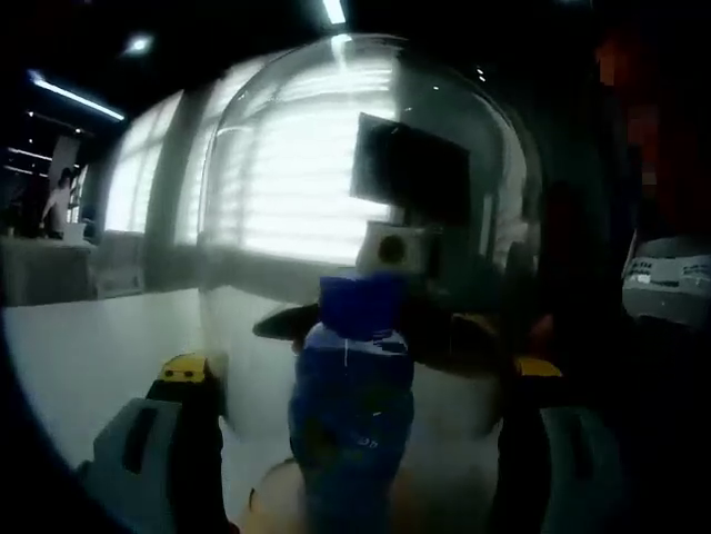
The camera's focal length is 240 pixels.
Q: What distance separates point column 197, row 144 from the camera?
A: 1562 mm
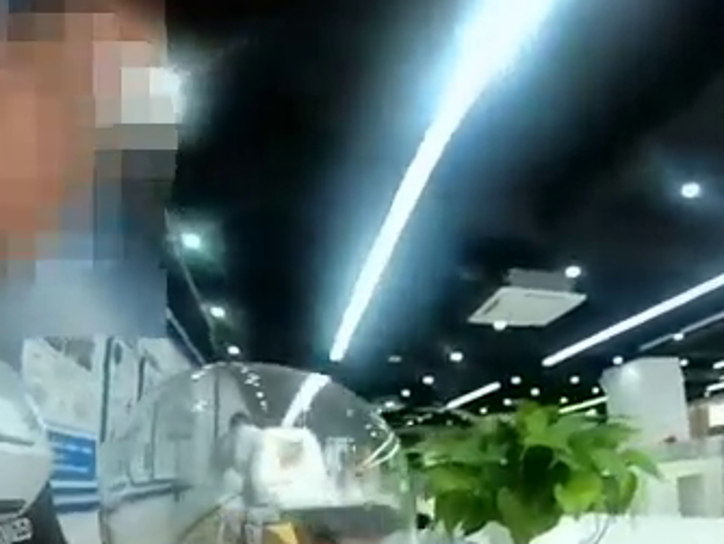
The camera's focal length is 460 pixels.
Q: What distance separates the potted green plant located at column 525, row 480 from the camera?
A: 555 mm
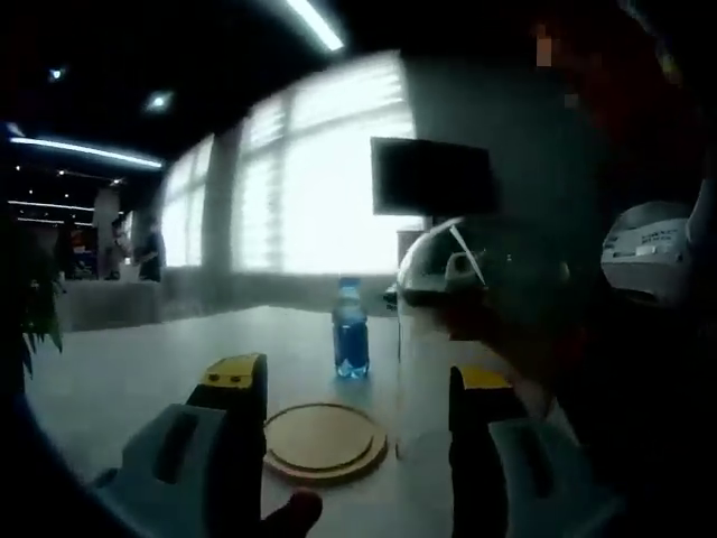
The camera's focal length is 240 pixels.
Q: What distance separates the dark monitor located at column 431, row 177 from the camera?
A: 1018 mm
